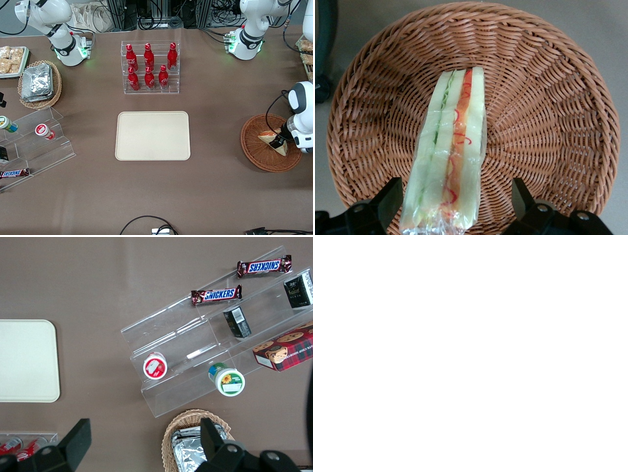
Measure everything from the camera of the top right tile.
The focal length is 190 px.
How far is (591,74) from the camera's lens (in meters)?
0.172

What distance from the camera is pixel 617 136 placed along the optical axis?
0.179 meters

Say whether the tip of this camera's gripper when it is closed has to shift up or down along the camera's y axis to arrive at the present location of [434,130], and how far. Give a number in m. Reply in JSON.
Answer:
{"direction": "up", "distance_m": 0.044}

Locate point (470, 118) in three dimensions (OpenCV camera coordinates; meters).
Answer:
(-0.002, -0.001, 0.159)

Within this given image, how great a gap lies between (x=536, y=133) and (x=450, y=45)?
0.448 feet

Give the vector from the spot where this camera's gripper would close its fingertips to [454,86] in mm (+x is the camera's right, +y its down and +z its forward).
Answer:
(-6, -85, 22)

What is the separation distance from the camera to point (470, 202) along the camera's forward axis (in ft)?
0.412

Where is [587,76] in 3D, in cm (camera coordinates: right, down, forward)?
(10.3, -3.9, 16.9)

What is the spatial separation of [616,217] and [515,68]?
24.2 centimetres

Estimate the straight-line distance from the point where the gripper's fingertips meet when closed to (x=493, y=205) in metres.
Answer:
0.104

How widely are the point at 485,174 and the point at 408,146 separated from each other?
0.100 metres

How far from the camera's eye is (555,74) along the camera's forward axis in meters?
0.191

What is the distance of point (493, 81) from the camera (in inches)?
8.46

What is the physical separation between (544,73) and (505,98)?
0.049 m

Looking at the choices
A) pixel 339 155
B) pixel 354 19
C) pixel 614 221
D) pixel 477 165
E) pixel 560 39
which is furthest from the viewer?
pixel 614 221

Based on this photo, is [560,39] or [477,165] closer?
[477,165]

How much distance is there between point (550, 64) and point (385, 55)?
162mm

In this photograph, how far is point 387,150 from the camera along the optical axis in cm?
23.7

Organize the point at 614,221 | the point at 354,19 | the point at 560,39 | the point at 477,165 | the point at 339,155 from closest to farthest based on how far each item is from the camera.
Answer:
the point at 477,165
the point at 560,39
the point at 339,155
the point at 354,19
the point at 614,221

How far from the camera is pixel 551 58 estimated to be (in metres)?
0.182

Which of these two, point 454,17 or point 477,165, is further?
point 454,17

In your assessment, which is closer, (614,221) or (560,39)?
(560,39)

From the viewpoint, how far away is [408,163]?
0.780 ft

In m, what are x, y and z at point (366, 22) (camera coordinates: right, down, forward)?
(-0.126, -0.115, 0.222)

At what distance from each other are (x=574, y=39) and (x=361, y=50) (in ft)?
0.743

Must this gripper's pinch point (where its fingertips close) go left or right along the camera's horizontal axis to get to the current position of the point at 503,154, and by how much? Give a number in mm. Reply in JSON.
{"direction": "right", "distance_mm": 49}

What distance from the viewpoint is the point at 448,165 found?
0.136 metres
